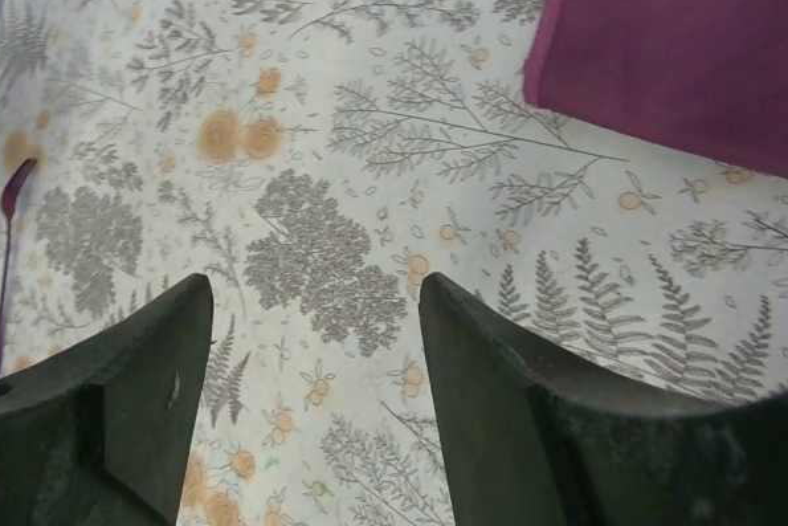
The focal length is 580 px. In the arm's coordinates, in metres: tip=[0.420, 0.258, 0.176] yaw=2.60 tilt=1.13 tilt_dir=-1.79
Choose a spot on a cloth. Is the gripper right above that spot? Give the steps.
Cloth: at (703, 48)
Where the gripper would land: (504, 292)
Error right in the picture ≈ 0.093 m
Error up in the picture ≈ 0.099 m
Picture right, in the arm's axes = (cos(yaw), sin(yaw)) = (cos(2.60), sin(2.60)) = (-0.857, 0.516)
Picture up, in the arm's axes = (-sin(yaw), cos(yaw)) = (-0.516, -0.857)
Move = error right · picture right + error up · picture up = 0.093 · (-0.857, 0.516) + 0.099 · (-0.516, -0.857) = (-0.131, -0.037) m
Goal = tip + move = (0.420, 0.258) + (-0.131, -0.037) = (0.289, 0.221) m
Length of the move = √((-0.131)² + (-0.037)²) = 0.136 m
Lined up (within 0.02 m)? 0.136 ≥ 0.02, so no
